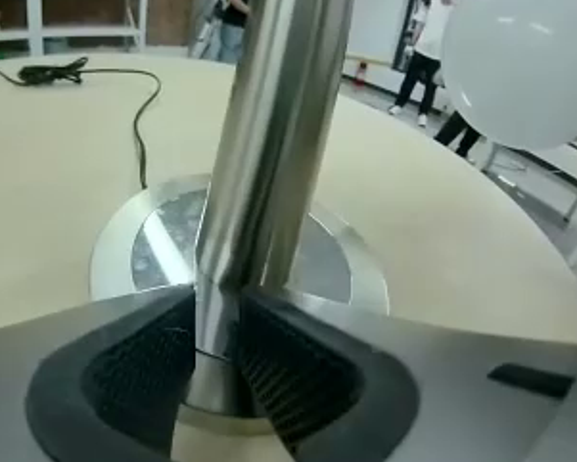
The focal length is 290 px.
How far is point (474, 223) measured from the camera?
0.279 metres

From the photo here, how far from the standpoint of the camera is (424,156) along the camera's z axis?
387 millimetres

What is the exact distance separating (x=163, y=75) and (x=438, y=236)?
49.8cm

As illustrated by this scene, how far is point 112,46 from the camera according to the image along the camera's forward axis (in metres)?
2.308

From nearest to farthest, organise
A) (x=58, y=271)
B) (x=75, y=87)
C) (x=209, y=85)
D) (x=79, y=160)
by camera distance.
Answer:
(x=58, y=271) → (x=79, y=160) → (x=75, y=87) → (x=209, y=85)

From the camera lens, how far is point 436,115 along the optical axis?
408.6cm

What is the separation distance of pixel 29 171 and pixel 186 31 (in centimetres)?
373.8

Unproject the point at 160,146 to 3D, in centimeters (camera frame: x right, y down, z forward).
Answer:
(-12.5, -8.0, 25.6)

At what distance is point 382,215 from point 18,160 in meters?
0.321

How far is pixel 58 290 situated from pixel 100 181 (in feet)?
0.336

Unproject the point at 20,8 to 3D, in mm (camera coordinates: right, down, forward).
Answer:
(-2455, -1953, 1390)

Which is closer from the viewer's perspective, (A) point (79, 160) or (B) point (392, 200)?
(A) point (79, 160)

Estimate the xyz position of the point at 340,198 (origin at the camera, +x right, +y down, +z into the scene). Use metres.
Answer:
(0.045, -0.027, 0.257)

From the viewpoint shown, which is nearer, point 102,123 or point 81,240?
point 81,240

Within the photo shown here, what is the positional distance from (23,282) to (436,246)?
0.280 meters

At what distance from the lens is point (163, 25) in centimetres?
260.3

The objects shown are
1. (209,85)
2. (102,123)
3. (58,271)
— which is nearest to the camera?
(58,271)

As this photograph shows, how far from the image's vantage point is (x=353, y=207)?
250mm

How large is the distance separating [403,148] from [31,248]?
422mm

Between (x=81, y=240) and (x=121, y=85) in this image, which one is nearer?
(x=81, y=240)

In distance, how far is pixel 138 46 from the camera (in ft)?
6.982

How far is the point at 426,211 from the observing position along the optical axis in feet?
0.894

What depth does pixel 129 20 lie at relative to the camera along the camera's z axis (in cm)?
216.9
